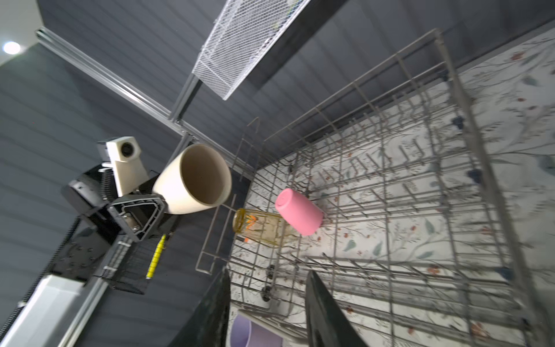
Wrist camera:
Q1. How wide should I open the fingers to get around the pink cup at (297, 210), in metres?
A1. 0.072 metres

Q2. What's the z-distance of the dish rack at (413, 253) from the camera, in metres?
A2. 0.338 metres.

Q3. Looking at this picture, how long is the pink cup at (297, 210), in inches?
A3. About 4.7 inches.

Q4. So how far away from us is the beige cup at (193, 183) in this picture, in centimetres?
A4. It's about 29.0 centimetres away.

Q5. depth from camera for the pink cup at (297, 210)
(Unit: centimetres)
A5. Around 44.9 centimetres.

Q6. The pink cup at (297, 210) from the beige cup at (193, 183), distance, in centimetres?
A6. My estimate is 25.0 centimetres.

